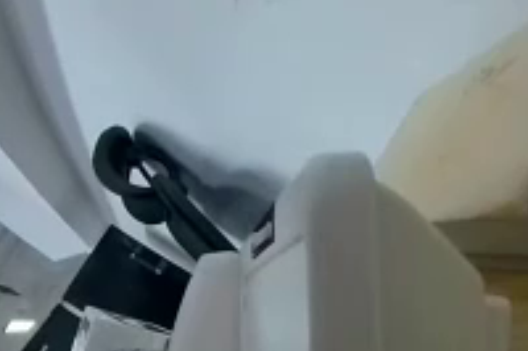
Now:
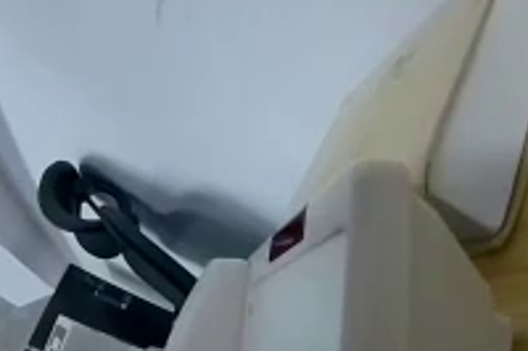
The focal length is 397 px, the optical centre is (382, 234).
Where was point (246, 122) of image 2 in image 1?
[312, 107]
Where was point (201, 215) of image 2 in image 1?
[250, 193]
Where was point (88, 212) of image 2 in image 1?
[138, 178]
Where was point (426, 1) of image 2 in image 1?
[513, 11]
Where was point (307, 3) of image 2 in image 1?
[393, 0]
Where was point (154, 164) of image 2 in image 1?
[210, 138]
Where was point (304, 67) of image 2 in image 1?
[380, 61]
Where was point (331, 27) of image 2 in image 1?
[413, 26]
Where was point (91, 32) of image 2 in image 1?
[166, 4]
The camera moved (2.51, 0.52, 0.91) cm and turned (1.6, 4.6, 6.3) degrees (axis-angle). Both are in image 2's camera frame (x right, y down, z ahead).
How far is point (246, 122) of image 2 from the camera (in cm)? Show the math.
In image 1: (312, 107)
Lens distortion: too large to triangulate
Depth ~ 46.6 cm
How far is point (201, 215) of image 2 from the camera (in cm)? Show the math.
In image 1: (250, 193)
Lens distortion: too large to triangulate
Depth ~ 76.9 cm
